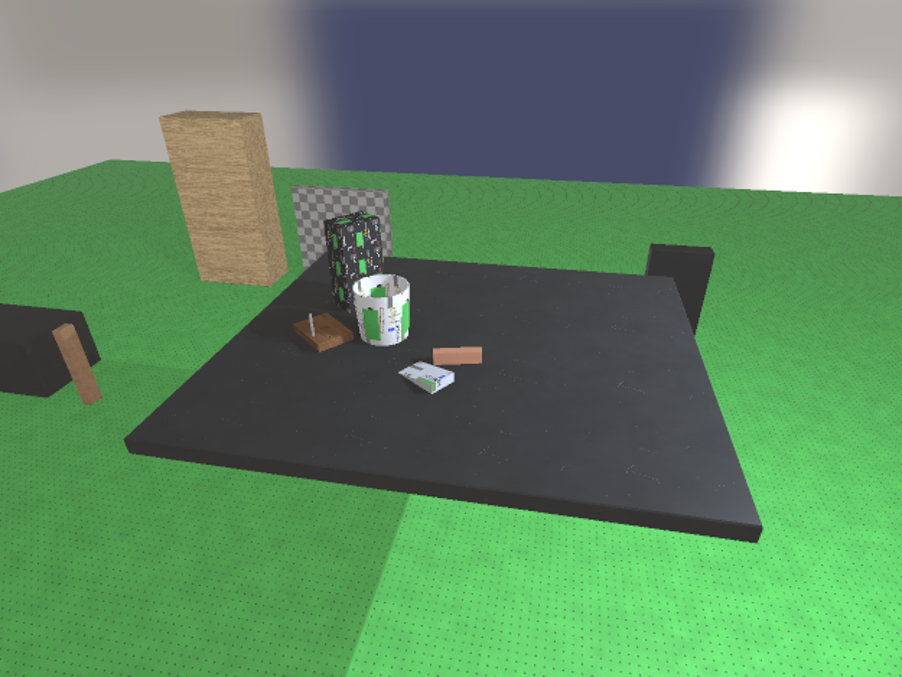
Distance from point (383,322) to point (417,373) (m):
0.121 m
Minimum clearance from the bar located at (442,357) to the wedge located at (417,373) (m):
0.008 m
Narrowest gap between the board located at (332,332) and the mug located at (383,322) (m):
0.013 m
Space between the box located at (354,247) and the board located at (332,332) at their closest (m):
0.045 m
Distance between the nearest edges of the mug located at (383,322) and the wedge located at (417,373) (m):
0.074 m
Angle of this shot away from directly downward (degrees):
59°
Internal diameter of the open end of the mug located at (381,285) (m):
0.096 m
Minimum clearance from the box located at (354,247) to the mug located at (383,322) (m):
0.030 m
